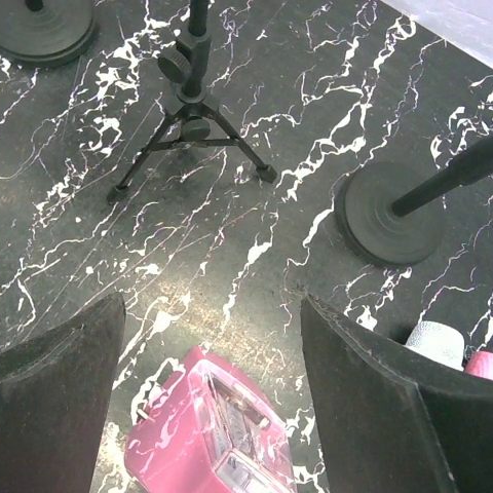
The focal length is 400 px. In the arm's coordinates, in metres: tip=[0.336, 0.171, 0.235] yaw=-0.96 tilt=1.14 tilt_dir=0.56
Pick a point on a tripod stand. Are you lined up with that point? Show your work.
Tripod stand: pixel (188, 103)
Spot straight below the gripper: (188, 338)
Gap right in the picture ≈ -0.007 m
Gap up in the picture ≈ 0.167 m
Picture right, in the arm's axes = (cos(yaw), sin(yaw)) = (cos(-0.96), sin(-0.96)) = (0.574, -0.819)
Picture up, in the arm's axes = (-sin(yaw), cos(yaw)) = (0.819, 0.574)
Move = gap right · picture right + gap up · picture up = -0.007 · (0.574, -0.819) + 0.167 · (0.819, 0.574) = (0.133, 0.102) m
Target = tip + move = (0.336, 0.171) + (0.133, 0.102) = (0.469, 0.273) m
Distance to move = √(0.133² + 0.102²) = 0.168 m
Lined up (within 0.02 m)? 0.168 ≥ 0.02, so no
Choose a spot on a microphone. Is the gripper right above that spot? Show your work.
Microphone: pixel (437, 341)
Spot straight below the gripper: (188, 338)
Gap right in the picture ≈ 0.210 m
Gap up in the picture ≈ -0.005 m
Picture right, in the arm's axes = (cos(yaw), sin(yaw)) = (cos(-0.96), sin(-0.96)) = (0.574, -0.819)
Picture up, in the arm's axes = (-sin(yaw), cos(yaw)) = (0.819, 0.574)
Move = gap right · picture right + gap up · picture up = 0.210 · (0.574, -0.819) + (-0.005) · (0.819, 0.574) = (0.116, -0.175) m
Target = tip + move = (0.336, 0.171) + (0.116, -0.175) = (0.452, -0.004) m
Distance to move = √(0.116² + (-0.175)²) = 0.210 m
Lined up (within 0.02 m)? 0.210 ≥ 0.02, so no
